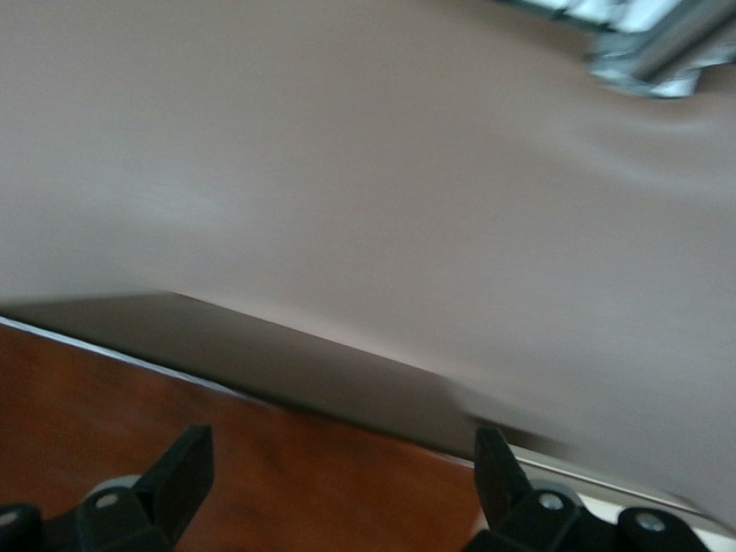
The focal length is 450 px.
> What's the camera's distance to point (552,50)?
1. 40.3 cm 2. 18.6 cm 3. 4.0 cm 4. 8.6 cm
1
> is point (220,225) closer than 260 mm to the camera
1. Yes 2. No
2
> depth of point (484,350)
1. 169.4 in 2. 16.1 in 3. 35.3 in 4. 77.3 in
2
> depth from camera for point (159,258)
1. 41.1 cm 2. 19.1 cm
1
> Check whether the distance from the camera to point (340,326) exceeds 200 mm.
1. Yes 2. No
1
